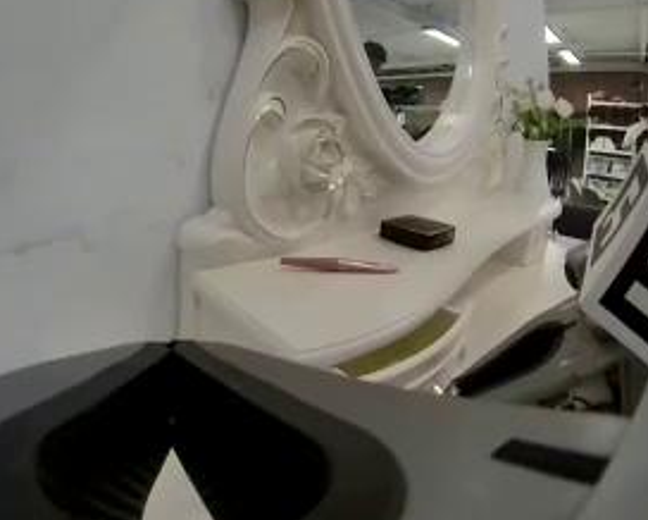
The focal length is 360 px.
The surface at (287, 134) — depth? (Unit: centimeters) 31.5 cm
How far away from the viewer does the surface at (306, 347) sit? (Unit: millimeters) 223 mm
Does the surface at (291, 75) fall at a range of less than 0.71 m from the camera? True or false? True
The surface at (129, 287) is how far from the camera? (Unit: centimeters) 28.3 cm
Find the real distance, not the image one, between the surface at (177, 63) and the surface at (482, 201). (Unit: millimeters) 628 mm
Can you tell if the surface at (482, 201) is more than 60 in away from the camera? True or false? False
